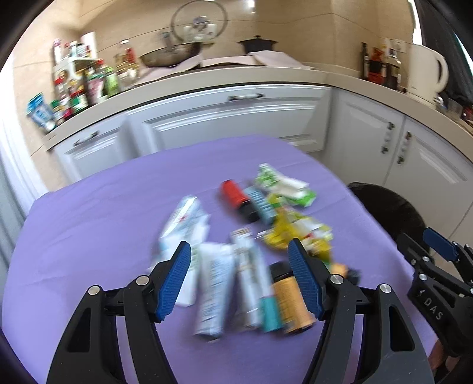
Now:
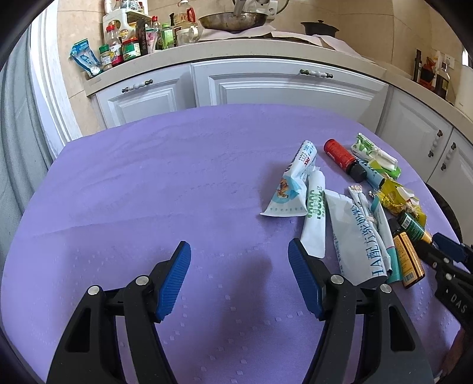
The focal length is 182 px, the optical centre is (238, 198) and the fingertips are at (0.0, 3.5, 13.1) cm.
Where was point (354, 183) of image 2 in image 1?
[244, 225]
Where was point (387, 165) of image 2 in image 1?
[292, 193]
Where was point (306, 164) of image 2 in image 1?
[184, 220]
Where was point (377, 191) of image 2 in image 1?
[269, 231]
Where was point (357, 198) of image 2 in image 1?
[237, 245]
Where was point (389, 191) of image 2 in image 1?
[283, 229]
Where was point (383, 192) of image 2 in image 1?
[276, 231]
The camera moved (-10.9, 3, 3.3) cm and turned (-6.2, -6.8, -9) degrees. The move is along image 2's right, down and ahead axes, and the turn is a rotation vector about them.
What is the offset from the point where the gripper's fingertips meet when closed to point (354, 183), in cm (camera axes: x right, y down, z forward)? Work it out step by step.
Same point in image 1: (244, 225)
Lens distortion: too large to triangulate
Depth ≈ 18.9 cm
Right of the camera ≈ 14.0 cm
Down from the camera ≈ -1.8 cm
Offset = (right, down, depth) − fingertips = (14.0, -1.8, 18.9) − (0.0, 3.5, 13.1) = (14.0, -5.3, 5.8) cm
Is that point where the fingertips would close? no
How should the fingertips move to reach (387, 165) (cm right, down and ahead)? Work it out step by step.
Same point in image 1: (292, 193)
Lens distortion: too large to triangulate
Depth ≈ 19.0 cm
Right of the camera ≈ 21.0 cm
Down from the camera ≈ -4.7 cm
Offset = (right, down, depth) − fingertips = (21.0, -4.7, 19.0) − (0.0, 3.5, 13.1) = (21.0, -8.2, 5.9) cm
Is that point where the fingertips would close? no
